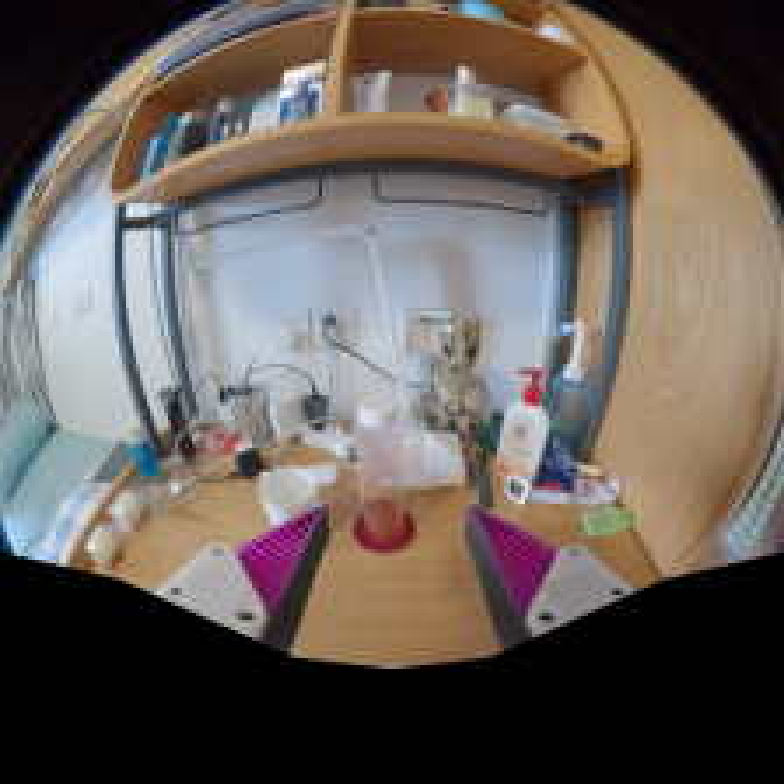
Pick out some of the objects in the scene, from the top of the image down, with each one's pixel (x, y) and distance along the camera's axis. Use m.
1. blue spray bottle: [568, 393], 0.465 m
2. robot figurine: [456, 400], 0.517 m
3. black power adapter: [316, 404], 0.542 m
4. white pump bottle: [526, 425], 0.413 m
5. blue bottle: [134, 435], 0.380 m
6. clear plastic bottle: [379, 442], 0.305 m
7. white tissue pack: [432, 460], 0.458 m
8. black power adapter: [250, 463], 0.472 m
9. blue box: [554, 481], 0.426 m
10. white cup: [285, 495], 0.383 m
11. green packet: [614, 519], 0.337 m
12. red round coaster: [362, 537], 0.378 m

